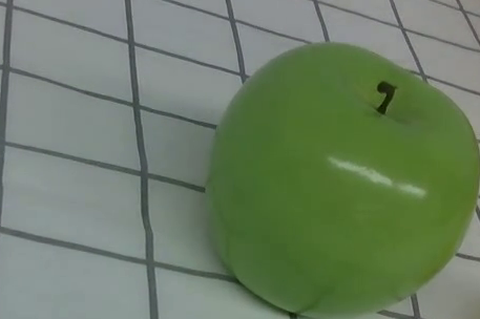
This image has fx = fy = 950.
How much jaw opening does the green apple at (343, 177) require in centimeters? That'd be about 7.3 centimetres.
How far away from the viewer does the green apple at (343, 177) sit in centimeters? The green apple at (343, 177) sits about 24.0 centimetres away.
